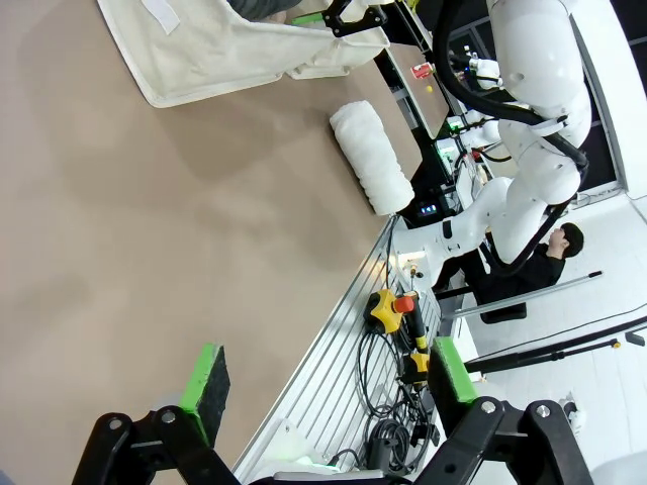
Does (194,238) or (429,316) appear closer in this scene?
(194,238)

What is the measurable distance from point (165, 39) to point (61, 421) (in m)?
0.337

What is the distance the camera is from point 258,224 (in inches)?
16.43

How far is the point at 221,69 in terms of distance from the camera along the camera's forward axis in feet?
1.089

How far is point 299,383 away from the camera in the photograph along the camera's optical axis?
603 mm

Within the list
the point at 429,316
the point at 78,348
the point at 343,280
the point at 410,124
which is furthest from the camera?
the point at 410,124

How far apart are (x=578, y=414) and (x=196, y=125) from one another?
58.81 inches

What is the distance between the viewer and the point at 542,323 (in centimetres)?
257.4

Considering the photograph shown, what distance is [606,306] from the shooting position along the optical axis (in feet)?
7.546

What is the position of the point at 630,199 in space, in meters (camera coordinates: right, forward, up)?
(3.389, 3.008, 0.538)

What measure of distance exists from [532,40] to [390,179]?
0.384 metres

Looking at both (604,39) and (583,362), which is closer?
(583,362)

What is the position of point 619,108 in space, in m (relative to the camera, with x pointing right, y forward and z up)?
(3.163, 2.791, 1.494)

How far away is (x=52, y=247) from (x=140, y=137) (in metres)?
0.141

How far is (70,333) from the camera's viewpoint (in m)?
0.216

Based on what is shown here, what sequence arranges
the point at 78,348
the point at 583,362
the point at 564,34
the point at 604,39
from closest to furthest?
the point at 78,348 → the point at 564,34 → the point at 583,362 → the point at 604,39

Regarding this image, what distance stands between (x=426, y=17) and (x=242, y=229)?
489.9 cm

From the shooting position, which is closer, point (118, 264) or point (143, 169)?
point (118, 264)

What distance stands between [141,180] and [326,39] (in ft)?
1.001

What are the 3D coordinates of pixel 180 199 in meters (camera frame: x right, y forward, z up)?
(-0.139, 0.336, 0.047)

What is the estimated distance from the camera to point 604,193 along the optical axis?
3265mm

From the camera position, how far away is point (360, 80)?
859mm

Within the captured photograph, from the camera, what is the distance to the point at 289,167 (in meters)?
0.503
